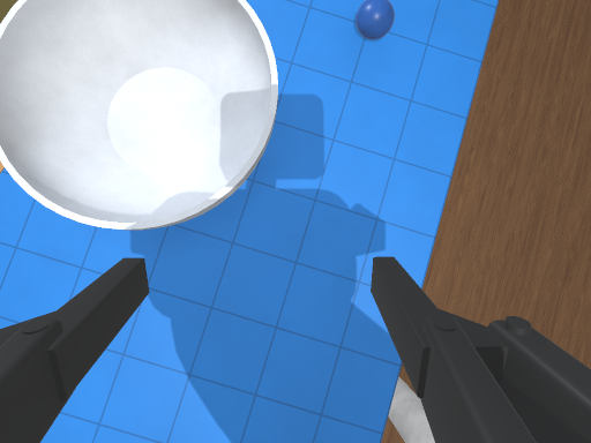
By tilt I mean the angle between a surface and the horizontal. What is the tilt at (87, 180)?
43 deg

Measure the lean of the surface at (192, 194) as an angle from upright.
50 deg

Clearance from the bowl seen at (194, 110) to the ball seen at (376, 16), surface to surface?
3.3 in

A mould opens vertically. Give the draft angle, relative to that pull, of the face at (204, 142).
90 deg

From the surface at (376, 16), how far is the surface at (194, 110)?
6.0 in

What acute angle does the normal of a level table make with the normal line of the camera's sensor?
6 deg

